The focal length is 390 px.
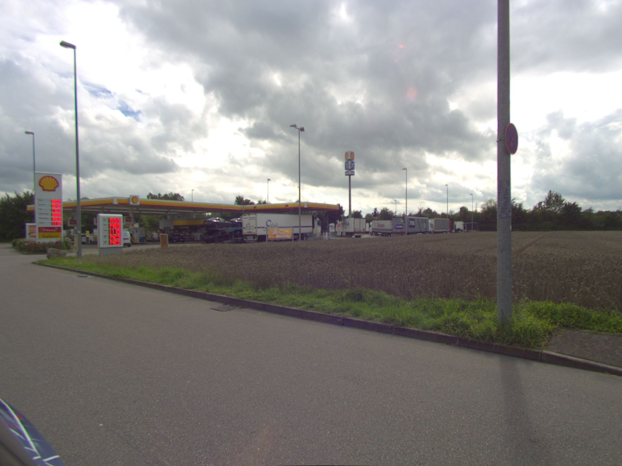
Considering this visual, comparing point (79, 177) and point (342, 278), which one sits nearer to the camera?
point (342, 278)

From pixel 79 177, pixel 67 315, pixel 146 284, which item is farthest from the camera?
pixel 79 177

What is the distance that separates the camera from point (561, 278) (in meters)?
6.33

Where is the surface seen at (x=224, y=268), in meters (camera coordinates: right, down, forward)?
(-2.75, 1.09, 12.59)

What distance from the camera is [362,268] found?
8953 mm

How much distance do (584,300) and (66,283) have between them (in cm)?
1426

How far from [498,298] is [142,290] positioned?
30.3ft

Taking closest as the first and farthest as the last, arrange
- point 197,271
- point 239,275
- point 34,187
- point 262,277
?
point 262,277 < point 239,275 < point 197,271 < point 34,187

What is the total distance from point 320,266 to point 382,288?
254 centimetres

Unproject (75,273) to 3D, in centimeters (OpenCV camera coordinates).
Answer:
(-964, 162, 1633)

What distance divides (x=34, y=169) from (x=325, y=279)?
45.8 meters

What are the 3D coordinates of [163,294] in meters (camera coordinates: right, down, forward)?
(-3.85, 1.58, 10.31)

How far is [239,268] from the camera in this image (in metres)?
11.7

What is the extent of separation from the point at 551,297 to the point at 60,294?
1136 centimetres

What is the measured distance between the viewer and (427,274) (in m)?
7.85

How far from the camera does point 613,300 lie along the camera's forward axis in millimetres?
5482

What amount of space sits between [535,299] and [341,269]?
185 inches

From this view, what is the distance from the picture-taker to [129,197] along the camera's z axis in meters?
48.5

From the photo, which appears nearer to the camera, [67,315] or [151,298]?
[67,315]

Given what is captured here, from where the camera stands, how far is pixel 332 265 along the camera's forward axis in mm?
9657

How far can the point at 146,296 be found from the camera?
10.0 meters

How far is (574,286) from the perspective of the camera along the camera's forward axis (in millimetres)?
6114

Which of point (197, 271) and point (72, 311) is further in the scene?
point (197, 271)
